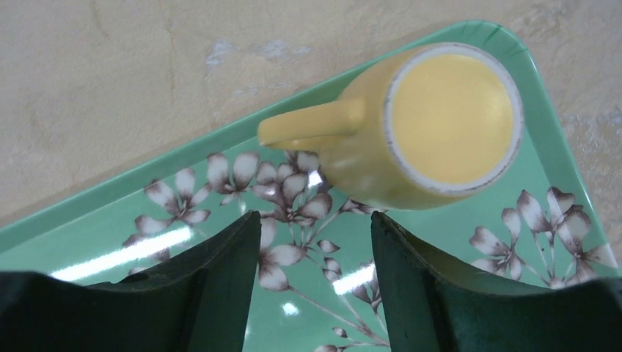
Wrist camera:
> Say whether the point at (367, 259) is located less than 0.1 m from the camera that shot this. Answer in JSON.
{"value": false}
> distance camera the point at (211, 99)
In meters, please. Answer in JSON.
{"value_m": 0.208}
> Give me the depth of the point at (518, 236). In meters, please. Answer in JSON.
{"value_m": 0.231}
